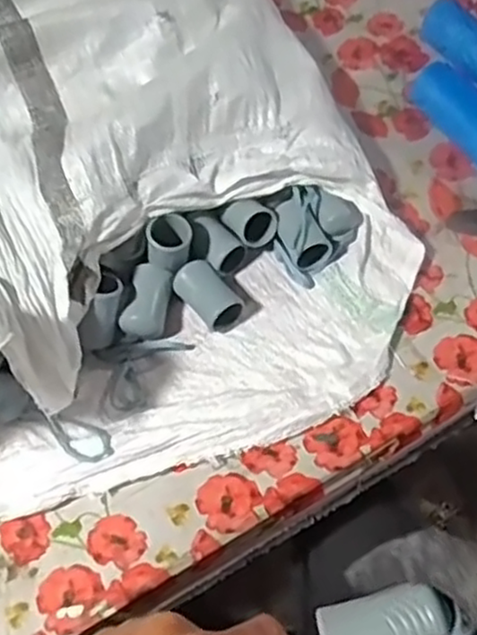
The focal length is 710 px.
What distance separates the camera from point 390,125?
70.7 centimetres

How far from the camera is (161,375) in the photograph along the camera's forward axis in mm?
608

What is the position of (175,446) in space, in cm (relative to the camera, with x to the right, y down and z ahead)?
(-4.9, 10.2, 57.5)

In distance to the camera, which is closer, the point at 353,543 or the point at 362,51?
the point at 353,543

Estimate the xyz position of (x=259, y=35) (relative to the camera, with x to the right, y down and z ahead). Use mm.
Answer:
(20, -256, 643)

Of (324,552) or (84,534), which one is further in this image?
(324,552)

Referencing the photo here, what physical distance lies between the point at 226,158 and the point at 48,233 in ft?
0.535

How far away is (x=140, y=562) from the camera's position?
0.548 meters

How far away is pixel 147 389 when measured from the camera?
0.604 metres

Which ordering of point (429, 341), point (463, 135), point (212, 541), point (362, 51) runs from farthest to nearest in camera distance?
point (362, 51) > point (463, 135) > point (429, 341) > point (212, 541)

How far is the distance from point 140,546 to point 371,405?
0.213 meters

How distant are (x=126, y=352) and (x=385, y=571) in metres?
0.338

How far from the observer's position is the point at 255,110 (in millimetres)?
631

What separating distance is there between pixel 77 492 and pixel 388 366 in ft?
0.882

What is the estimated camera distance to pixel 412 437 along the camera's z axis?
22.95 inches

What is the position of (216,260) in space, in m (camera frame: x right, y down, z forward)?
(-0.018, -0.050, 0.625)

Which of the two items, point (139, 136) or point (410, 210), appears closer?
point (139, 136)

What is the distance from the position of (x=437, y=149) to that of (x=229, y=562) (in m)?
0.432

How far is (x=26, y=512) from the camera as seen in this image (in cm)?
56.2

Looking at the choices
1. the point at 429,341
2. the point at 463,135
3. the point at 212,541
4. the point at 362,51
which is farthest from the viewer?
the point at 362,51

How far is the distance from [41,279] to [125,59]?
220mm

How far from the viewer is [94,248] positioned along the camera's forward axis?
0.586 metres

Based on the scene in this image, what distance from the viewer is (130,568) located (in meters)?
0.547
